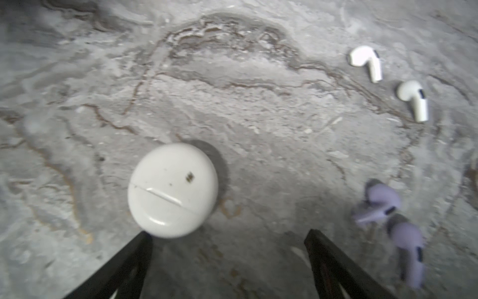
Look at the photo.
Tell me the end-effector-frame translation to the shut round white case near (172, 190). left by 29 millimeters; up by 29 millimeters; forward by 7 millimeters
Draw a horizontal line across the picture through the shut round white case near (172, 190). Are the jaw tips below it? yes
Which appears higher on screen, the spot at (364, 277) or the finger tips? the finger tips
